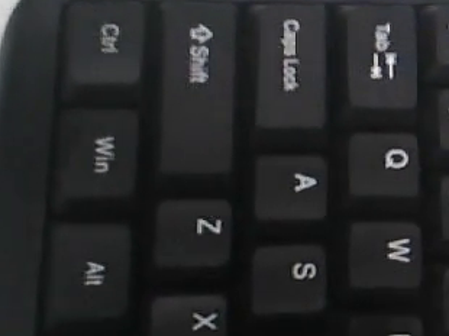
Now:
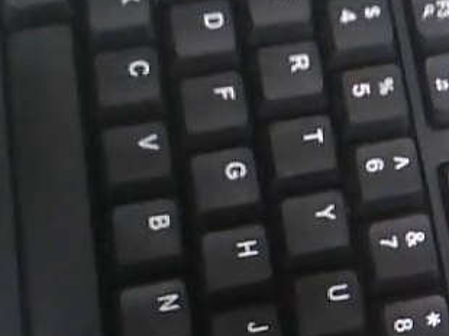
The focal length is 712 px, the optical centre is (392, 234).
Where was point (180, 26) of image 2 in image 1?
out of view
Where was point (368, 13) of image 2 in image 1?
out of view
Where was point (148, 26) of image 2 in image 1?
out of view
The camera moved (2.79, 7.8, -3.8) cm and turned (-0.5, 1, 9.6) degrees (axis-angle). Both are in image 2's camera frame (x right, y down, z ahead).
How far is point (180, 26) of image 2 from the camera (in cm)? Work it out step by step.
Match in image 1: out of view, so can't triangulate
Depth ≈ 17.1 cm
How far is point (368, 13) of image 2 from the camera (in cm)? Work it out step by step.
Match in image 1: out of view, so can't triangulate
Depth ≈ 17.4 cm
